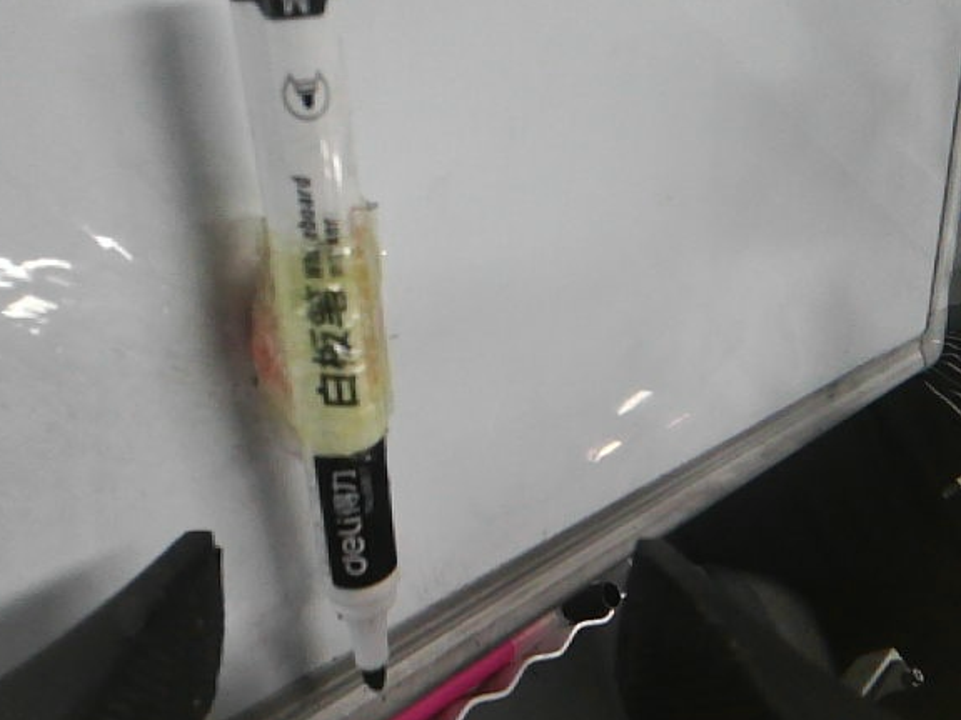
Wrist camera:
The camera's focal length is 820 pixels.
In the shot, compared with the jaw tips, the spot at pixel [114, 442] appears higher.
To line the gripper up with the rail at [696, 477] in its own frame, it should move 9.3 centimetres right and 6.4 centimetres down.
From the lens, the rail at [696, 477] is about 28.1 centimetres away.
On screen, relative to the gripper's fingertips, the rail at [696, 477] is higher.
